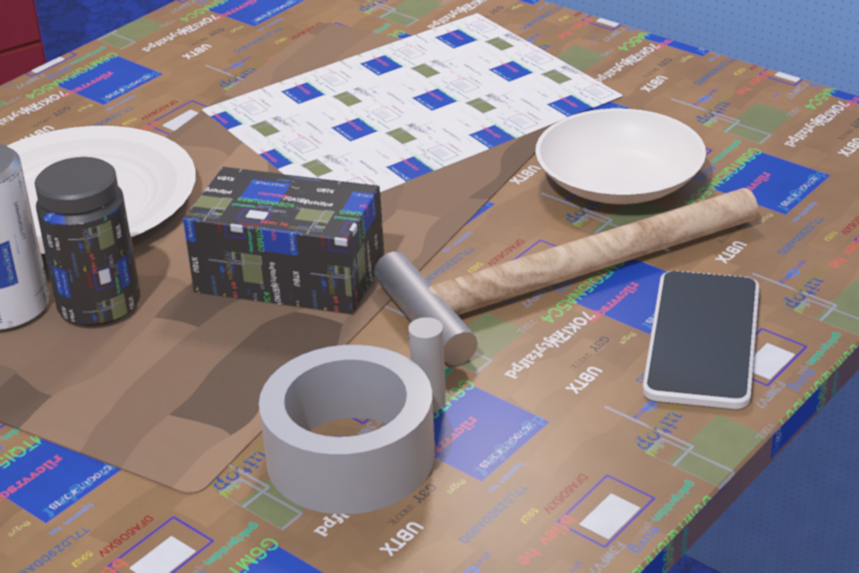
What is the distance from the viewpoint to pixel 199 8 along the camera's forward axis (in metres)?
1.577

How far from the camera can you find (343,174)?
130.7cm

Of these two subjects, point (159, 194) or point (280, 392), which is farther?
point (159, 194)

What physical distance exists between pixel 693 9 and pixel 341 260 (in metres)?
0.654

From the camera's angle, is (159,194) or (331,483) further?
(159,194)

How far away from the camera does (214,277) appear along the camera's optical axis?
3.820 ft

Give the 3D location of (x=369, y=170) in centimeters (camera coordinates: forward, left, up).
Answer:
(131.0, 4.8, 9.4)

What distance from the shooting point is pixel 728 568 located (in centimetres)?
198.9

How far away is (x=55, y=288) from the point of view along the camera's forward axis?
1.137m

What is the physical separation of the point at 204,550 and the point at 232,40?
67.8cm

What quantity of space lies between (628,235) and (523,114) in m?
0.238

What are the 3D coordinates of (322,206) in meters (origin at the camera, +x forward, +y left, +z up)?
(1.147, 0.076, 0.057)

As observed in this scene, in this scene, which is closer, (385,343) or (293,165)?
(385,343)

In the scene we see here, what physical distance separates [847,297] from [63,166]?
1.823 feet

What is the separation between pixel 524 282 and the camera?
1144 millimetres

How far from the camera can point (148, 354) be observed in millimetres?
1120

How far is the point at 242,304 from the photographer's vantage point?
116.3 centimetres
